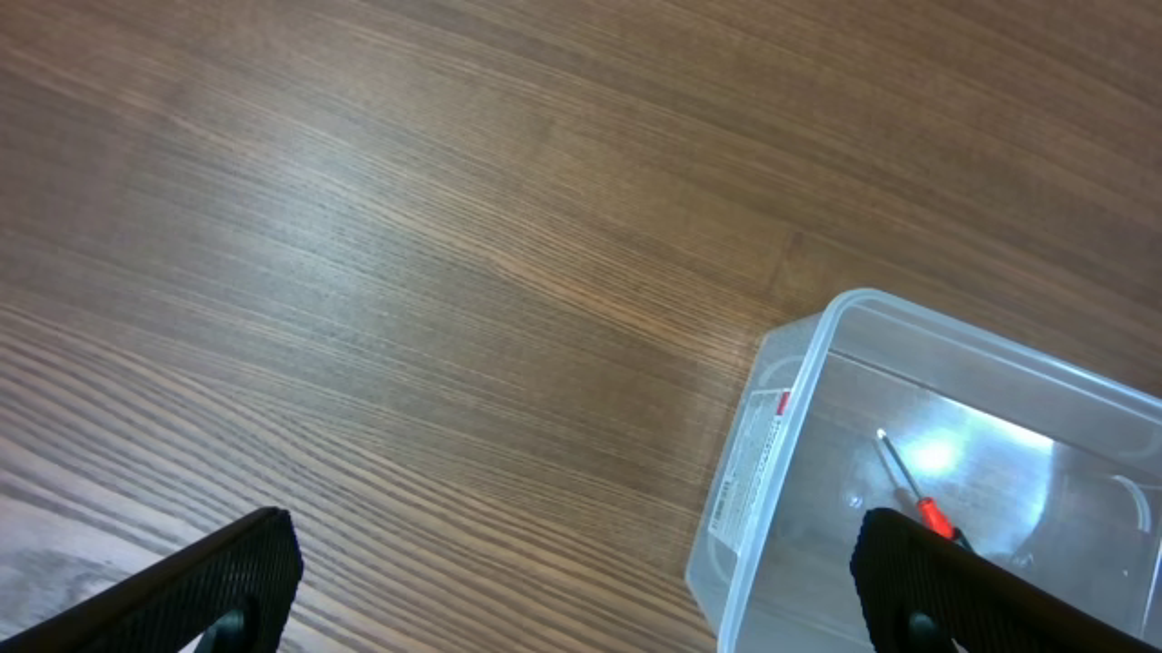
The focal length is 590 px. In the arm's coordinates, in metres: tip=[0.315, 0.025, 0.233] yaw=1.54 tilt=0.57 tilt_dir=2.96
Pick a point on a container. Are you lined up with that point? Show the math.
Container: pixel (1026, 438)
Where the gripper would land: (539, 431)
Gap right in the picture ~ 0.309 m
Gap up in the picture ~ -0.003 m
Picture right, in the arm's axes = (cos(yaw), sin(yaw)) = (cos(1.54), sin(1.54)) = (0.031, 1.000)
Picture up, in the arm's axes = (-sin(yaw), cos(yaw)) = (-1.000, 0.031)
Move = gap right * picture right + gap up * picture up = 0.309 * (0.031, 1.000) + (-0.003) * (-1.000, 0.031) = (0.013, 0.309) m
New position = tip + move = (0.315, 0.025) + (0.013, 0.309) = (0.328, 0.334) m
Distance to move = sqrt(0.013**2 + 0.309**2) = 0.309 m
Lined up (within 0.02 m)? 0.309 >= 0.02, so no
